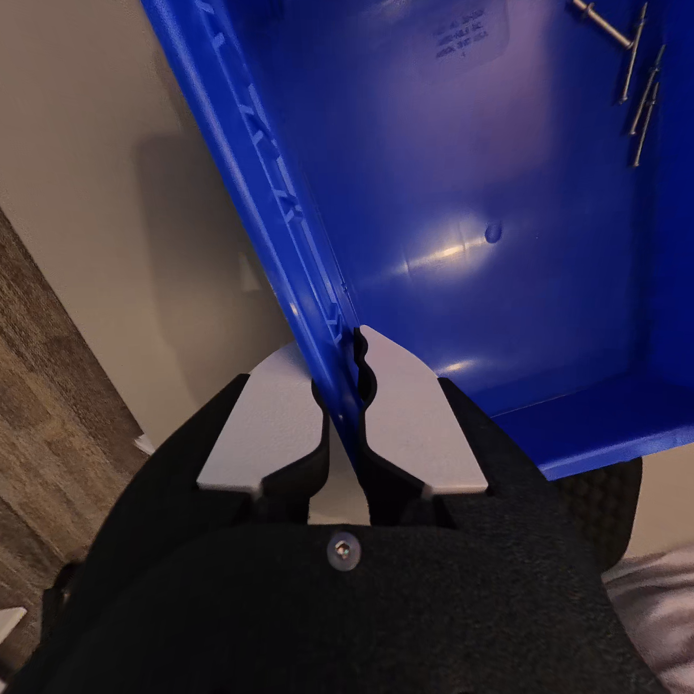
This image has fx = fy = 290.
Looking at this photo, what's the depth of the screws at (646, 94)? 5.7 in
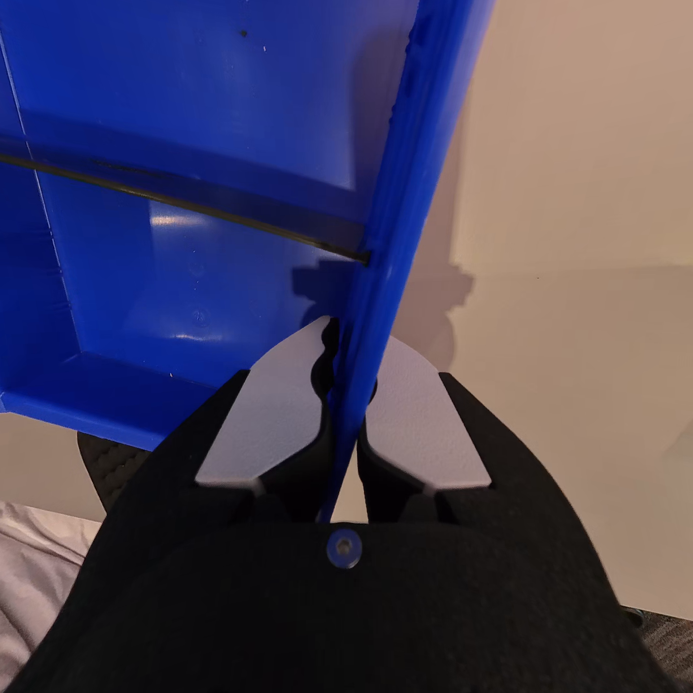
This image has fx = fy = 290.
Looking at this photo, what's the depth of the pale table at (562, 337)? 6.3 in
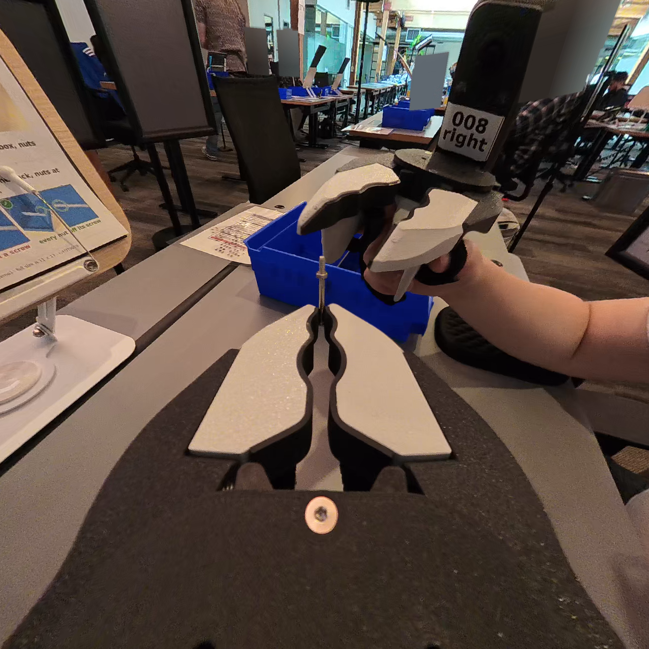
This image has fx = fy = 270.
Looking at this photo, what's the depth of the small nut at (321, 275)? 5.3 in
